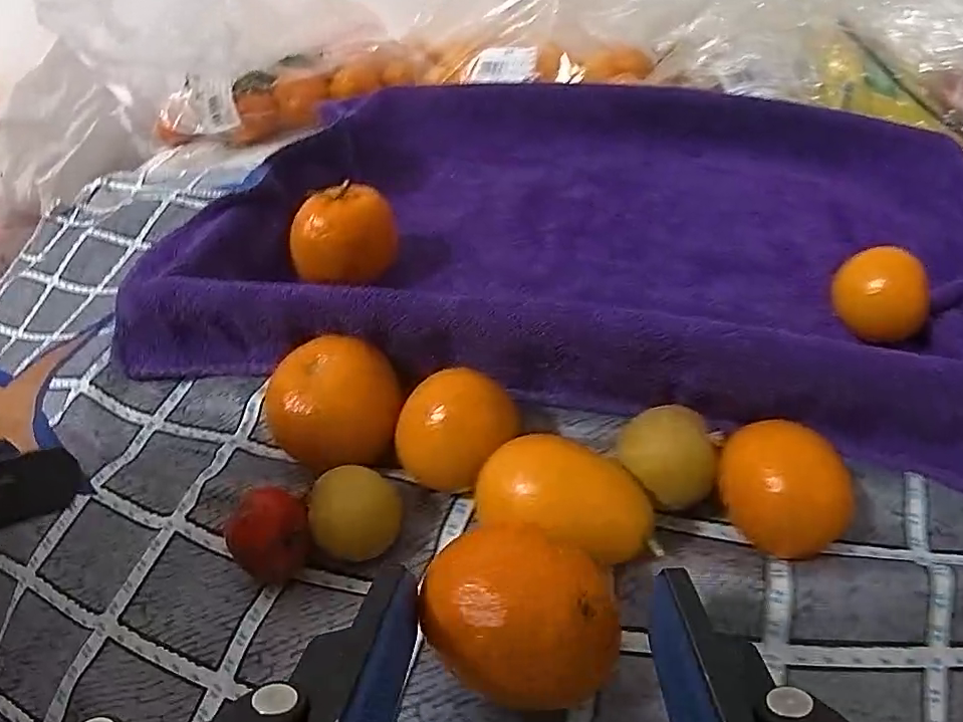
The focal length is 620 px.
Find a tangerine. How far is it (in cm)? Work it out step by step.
Position in the image: (459, 416)
Edge pixels: (411, 475), (492, 379)
Apparent size = sqrt((492 - 411)**2 + (475 - 379)**2) = 126 px
Physical size ~ 3.3 cm
Distance = focal length * physical size / apparent size = 620 * 3.3 / 126 = 16.2 cm
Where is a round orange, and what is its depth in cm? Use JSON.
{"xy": [514, 611], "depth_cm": 10.1}
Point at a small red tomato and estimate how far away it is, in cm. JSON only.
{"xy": [263, 533], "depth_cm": 14.2}
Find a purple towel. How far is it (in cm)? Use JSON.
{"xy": [604, 248], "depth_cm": 23.8}
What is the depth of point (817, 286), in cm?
21.3
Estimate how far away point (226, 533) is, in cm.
14.5
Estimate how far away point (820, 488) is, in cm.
13.3
